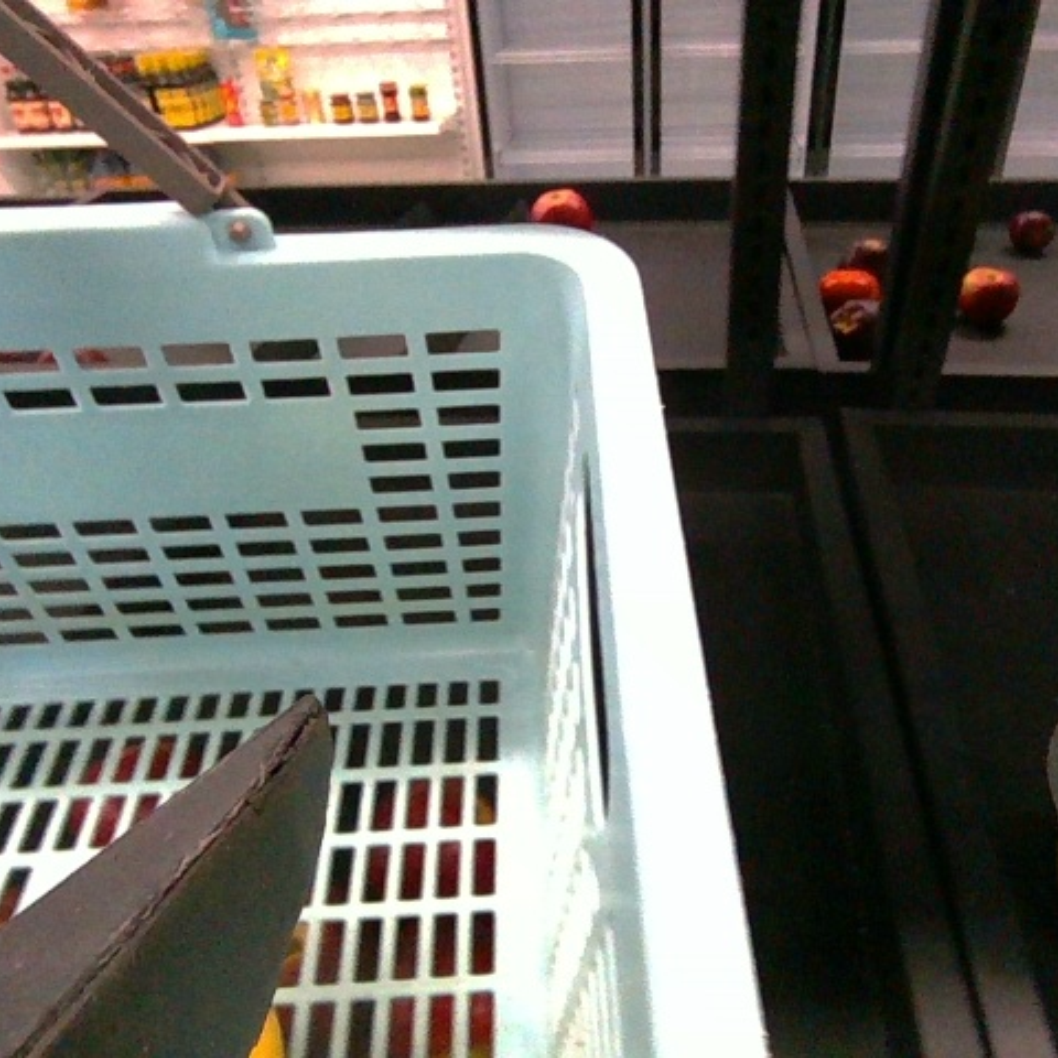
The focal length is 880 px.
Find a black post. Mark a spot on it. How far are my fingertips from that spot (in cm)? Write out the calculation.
Where the fingertips would meet: at (687, 736), depth ≈ 10.0 cm
Black post: at (977, 45), depth ≈ 63.2 cm
Ahead = object depth - fingertip depth = 63.2 - 10.0 = 53.2 cm
Right of the fingertips ≈ 25.4 cm
Down from the fingertips ≈ -38.2 cm
Total distance = sqrt(ahead^2 + right^2 + down^2) = sqrt(53.2^2 + 25.4^2 + (-38.2)^2) = 70.2 cm
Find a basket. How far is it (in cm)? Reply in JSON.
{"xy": [236, 468], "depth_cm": 30.6}
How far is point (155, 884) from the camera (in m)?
0.070
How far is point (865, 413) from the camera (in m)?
0.815
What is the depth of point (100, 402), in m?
0.289
